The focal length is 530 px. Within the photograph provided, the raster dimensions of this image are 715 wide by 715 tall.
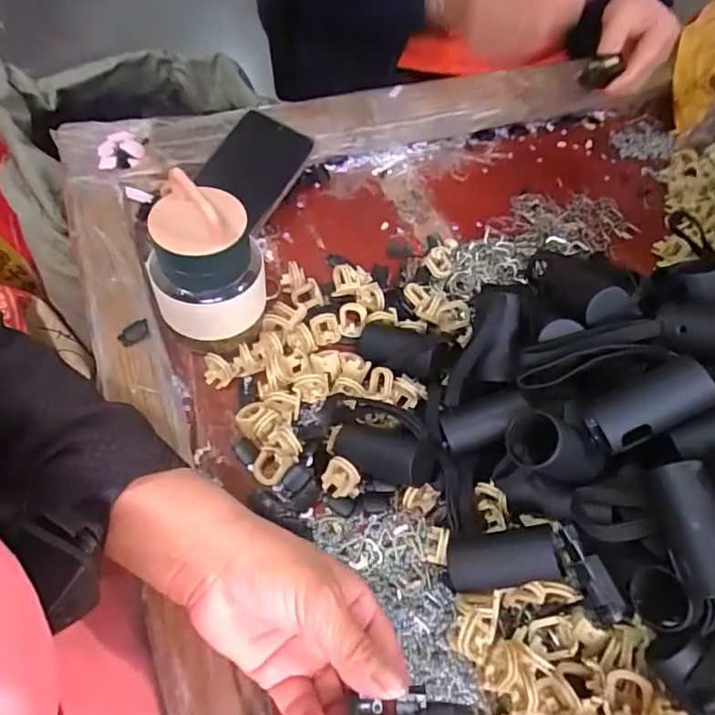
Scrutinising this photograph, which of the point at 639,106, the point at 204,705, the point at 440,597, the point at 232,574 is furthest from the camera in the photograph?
the point at 639,106

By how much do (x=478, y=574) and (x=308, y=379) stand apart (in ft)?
0.547

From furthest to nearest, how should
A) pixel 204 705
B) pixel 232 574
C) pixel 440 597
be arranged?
1. pixel 440 597
2. pixel 204 705
3. pixel 232 574

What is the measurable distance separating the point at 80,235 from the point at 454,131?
0.381 meters

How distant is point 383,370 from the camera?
1.284 ft

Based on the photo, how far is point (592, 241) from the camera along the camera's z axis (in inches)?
20.09

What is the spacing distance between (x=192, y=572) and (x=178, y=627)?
7.5 centimetres

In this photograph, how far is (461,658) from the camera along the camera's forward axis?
0.980ft

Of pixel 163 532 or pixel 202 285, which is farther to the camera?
pixel 202 285

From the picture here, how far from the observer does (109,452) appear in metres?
0.252

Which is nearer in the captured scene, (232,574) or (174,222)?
(232,574)

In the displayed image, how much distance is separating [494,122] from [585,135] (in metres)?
0.112

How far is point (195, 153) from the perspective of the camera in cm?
49.2

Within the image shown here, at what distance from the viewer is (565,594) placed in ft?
1.020

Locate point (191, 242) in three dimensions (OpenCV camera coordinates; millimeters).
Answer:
(-101, -71, 326)

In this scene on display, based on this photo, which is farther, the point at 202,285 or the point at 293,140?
the point at 293,140

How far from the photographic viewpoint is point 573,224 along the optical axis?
1.663ft

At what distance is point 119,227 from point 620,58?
48.9cm

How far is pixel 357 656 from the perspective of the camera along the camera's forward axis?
23.0 centimetres

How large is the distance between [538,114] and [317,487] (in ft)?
1.570

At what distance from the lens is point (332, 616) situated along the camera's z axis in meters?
0.233

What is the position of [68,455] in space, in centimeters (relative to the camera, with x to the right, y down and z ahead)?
(-13.5, 4.6, 25.0)

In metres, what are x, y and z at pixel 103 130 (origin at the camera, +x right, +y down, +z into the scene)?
(-0.246, -0.220, 0.515)
